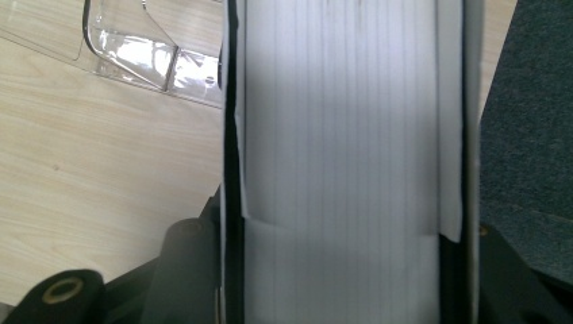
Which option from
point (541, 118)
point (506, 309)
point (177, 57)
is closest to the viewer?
point (506, 309)

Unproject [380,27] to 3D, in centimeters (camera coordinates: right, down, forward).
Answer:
(2.1, -2.9, 6.4)

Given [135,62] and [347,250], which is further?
[135,62]

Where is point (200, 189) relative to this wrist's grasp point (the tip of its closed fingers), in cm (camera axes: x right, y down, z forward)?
(-9.4, 2.2, 18.1)

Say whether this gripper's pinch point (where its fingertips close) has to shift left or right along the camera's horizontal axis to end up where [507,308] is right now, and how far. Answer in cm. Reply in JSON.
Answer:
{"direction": "right", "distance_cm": 3.0}

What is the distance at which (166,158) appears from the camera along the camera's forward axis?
293mm

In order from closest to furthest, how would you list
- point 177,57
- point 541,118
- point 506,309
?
1. point 506,309
2. point 177,57
3. point 541,118

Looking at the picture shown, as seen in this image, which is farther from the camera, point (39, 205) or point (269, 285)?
point (39, 205)

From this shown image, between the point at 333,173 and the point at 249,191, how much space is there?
19 millimetres

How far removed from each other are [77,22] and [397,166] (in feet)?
1.145

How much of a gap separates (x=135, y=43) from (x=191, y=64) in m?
0.059

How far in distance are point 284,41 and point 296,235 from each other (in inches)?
1.69

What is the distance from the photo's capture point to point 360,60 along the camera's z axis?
0.209ft

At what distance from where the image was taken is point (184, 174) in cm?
29.3

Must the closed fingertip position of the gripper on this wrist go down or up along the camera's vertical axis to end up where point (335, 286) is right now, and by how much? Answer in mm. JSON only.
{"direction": "down", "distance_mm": 21}

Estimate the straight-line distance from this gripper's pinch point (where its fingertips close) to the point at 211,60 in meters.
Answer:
0.220

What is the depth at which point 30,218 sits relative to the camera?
298 mm

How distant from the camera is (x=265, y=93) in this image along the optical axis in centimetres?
6.5

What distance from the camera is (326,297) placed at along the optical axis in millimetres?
65

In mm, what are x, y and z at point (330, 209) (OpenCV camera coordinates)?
(10, 11, 64)

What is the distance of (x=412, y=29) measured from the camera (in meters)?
0.063

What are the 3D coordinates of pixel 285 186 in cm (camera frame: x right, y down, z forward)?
(0.0, 0.6, 6.5)

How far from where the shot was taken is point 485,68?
284 millimetres

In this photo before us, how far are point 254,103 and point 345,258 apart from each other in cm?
4.0

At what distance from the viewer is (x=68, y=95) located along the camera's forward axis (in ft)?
0.955

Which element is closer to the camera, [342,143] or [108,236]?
[342,143]

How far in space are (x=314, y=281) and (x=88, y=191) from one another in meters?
0.310
